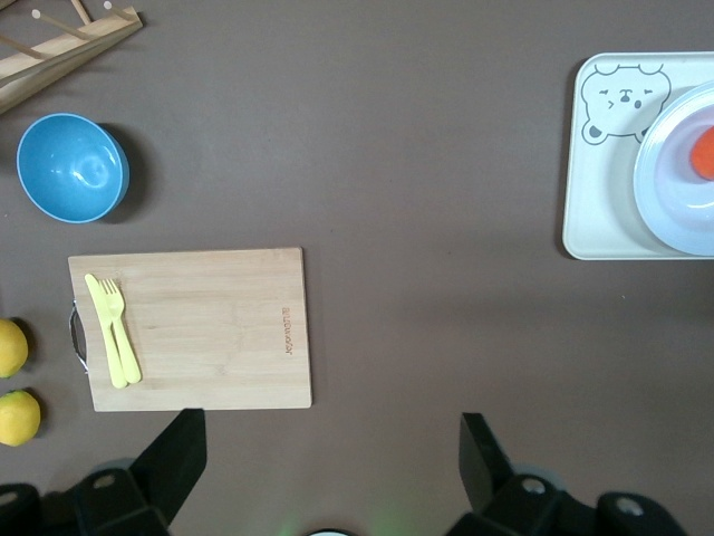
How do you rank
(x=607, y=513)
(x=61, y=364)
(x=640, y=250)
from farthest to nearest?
(x=61, y=364) > (x=640, y=250) > (x=607, y=513)

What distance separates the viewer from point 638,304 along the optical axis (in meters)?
0.61

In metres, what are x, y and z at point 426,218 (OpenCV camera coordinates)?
(0.091, -0.075, 0.598)

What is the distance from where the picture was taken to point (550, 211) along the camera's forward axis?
59.3 cm

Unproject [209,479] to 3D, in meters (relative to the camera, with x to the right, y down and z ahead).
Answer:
(-0.240, 0.327, 0.680)

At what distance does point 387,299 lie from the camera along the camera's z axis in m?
0.62

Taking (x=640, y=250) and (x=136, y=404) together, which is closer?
(x=640, y=250)

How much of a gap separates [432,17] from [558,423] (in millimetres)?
602

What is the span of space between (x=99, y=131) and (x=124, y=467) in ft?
1.78

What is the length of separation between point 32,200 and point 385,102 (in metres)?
0.47

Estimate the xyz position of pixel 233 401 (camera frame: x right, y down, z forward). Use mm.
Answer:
(-190, 192, 644)

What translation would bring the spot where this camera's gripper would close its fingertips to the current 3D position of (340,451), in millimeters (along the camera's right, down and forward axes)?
(-20, 214, 503)

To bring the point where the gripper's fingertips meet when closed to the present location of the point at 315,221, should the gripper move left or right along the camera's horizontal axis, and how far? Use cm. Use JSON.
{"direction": "left", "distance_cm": 5.3}

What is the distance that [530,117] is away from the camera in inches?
22.45

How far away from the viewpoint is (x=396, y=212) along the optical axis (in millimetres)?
597

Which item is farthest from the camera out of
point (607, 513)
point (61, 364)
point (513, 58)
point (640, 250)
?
point (61, 364)

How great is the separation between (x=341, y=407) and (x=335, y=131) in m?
0.40

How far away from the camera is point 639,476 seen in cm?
66.6

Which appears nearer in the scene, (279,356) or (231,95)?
(231,95)

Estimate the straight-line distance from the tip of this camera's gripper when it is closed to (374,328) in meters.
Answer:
0.47

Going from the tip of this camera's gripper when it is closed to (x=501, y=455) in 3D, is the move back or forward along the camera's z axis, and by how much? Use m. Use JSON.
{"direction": "back", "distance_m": 0.041}

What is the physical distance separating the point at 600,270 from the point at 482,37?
355 millimetres

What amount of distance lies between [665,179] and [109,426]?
0.88m

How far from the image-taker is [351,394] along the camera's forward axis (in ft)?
2.13

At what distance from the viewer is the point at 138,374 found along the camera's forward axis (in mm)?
633

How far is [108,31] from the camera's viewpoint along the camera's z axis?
53.3 centimetres

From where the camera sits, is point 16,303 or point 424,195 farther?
point 16,303
